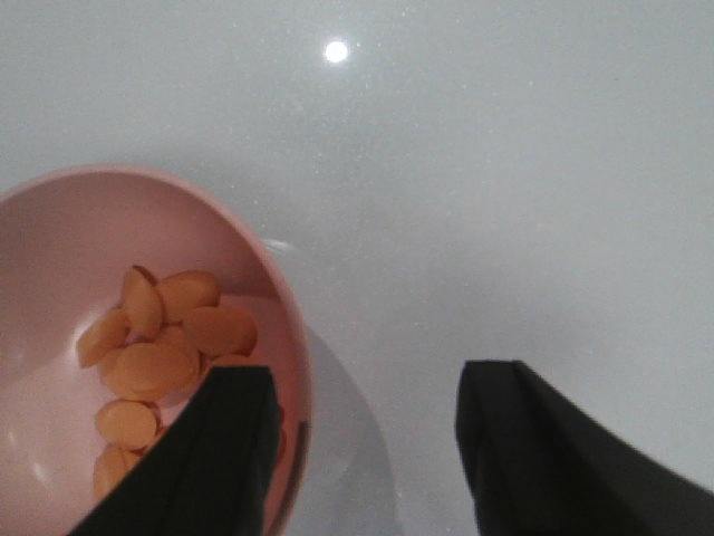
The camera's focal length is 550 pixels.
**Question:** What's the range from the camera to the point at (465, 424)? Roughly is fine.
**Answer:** around 12 centimetres

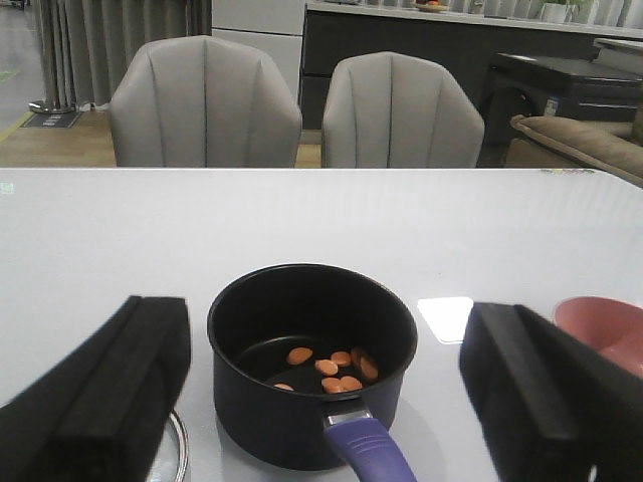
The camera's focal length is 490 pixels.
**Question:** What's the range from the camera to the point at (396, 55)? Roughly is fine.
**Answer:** around 142 centimetres

